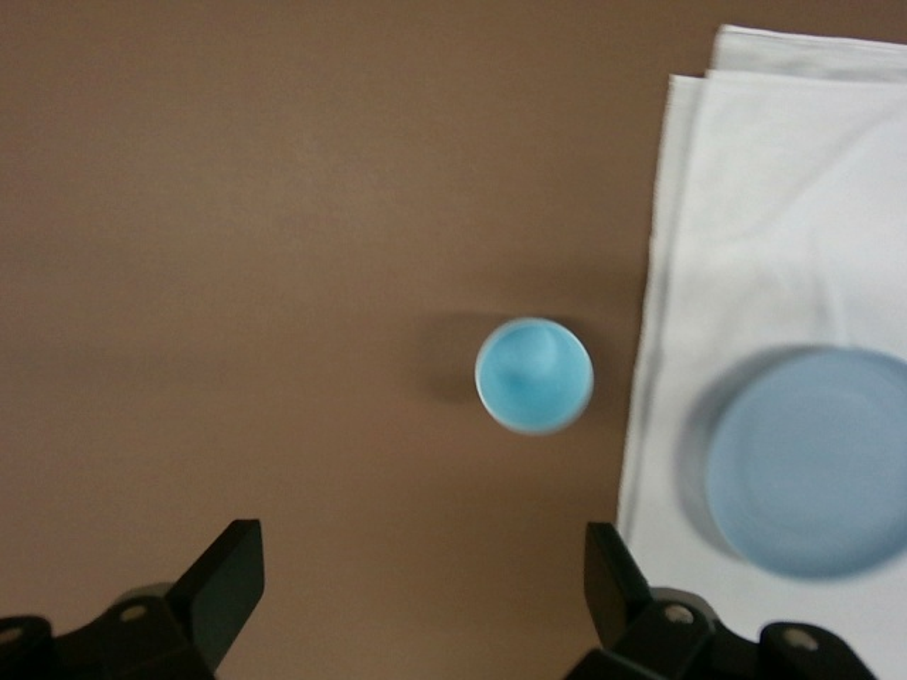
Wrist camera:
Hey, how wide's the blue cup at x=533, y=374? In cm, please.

8.5 cm

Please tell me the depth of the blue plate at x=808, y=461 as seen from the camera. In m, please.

0.449 m

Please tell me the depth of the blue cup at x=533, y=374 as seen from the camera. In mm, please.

424 mm

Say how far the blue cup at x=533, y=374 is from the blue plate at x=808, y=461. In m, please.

0.243 m

